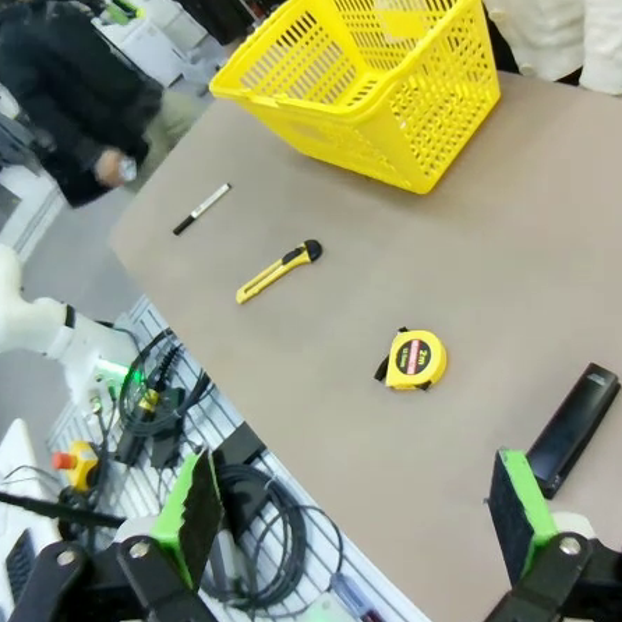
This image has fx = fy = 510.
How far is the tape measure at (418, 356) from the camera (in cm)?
51.8
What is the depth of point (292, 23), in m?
0.691
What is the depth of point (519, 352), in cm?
46.9
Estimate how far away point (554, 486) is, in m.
0.364
